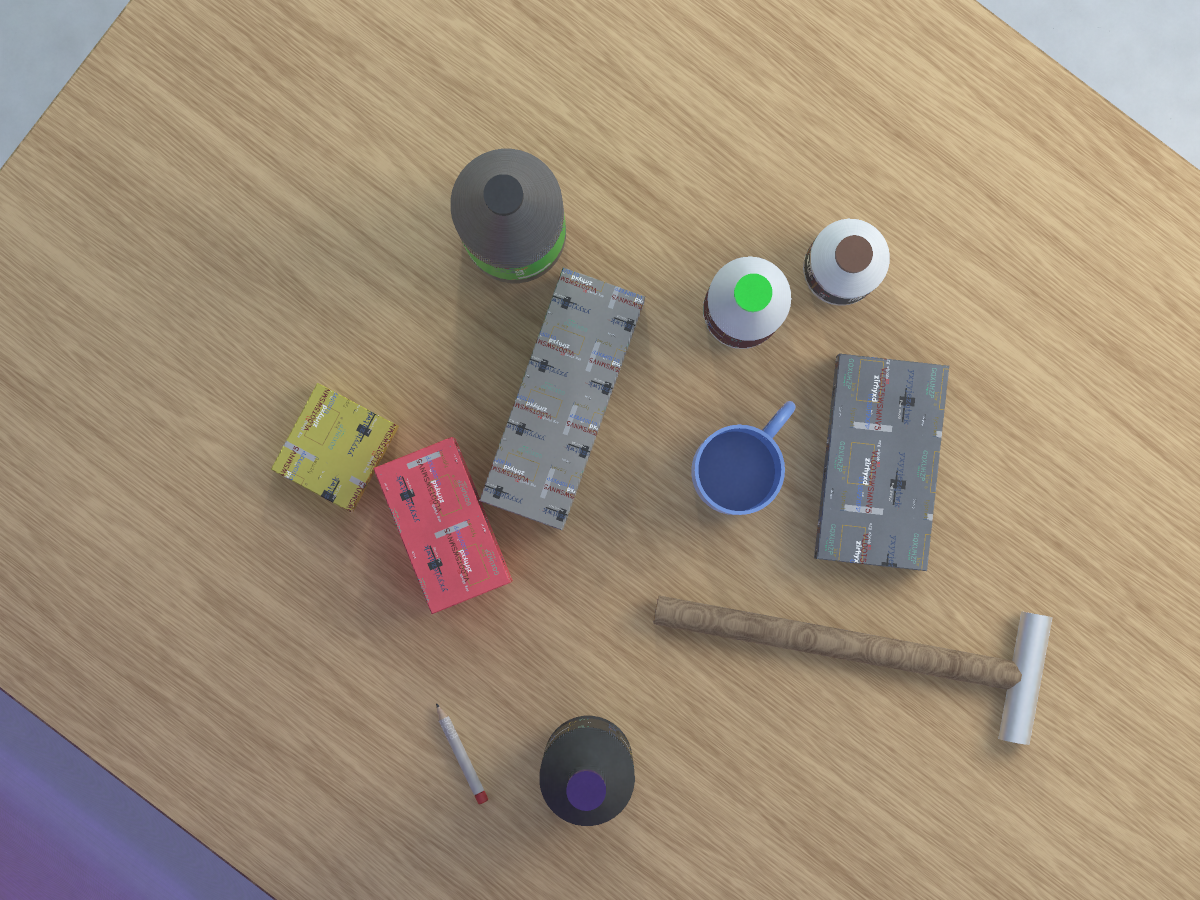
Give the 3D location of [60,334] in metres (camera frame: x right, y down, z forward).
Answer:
(-0.462, -0.099, 2.647)

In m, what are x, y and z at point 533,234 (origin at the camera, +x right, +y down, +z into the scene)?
(-0.052, -0.167, 2.396)

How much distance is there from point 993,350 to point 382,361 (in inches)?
20.59

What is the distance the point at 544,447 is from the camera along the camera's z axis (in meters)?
2.570

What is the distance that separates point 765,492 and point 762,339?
0.156 metres

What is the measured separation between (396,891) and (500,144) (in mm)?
645

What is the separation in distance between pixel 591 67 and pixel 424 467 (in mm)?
378

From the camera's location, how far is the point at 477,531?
257.0 cm

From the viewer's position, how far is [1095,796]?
8.653 ft

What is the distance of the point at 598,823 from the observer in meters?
2.449

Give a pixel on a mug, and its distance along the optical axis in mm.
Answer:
(741, 466), 2640 mm

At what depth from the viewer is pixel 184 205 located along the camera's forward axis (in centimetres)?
265.0

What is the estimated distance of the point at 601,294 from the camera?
2.573 m

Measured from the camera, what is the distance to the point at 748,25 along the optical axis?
2.653 metres

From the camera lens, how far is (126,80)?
2652mm
